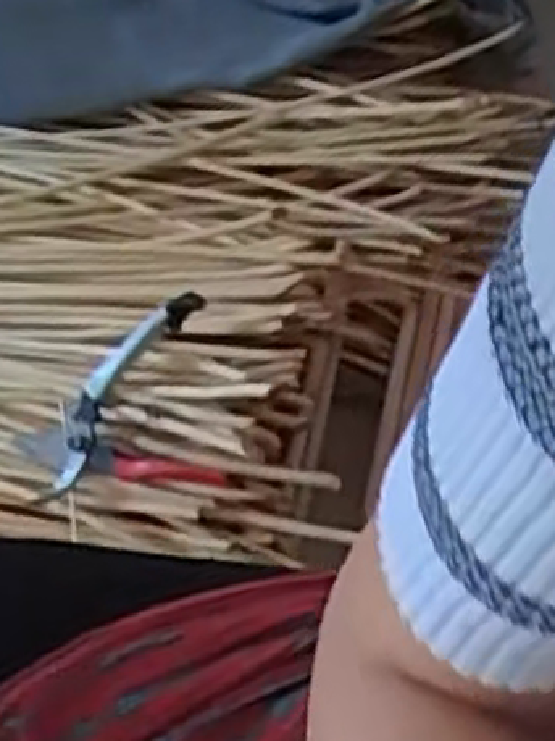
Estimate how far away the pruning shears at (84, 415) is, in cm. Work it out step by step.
Edge pixels: (30, 502), (225, 481)
Physical span parallel to the image plane ≈ 14.8 cm
Apparent span = sqrt((225 - 30)^2 + (502 - 481)^2) = 196 px
Focal length ≈ 1180 px
Depth = focal length * physical span / apparent span = 1180 * 14.8 / 196 = 89.1 cm
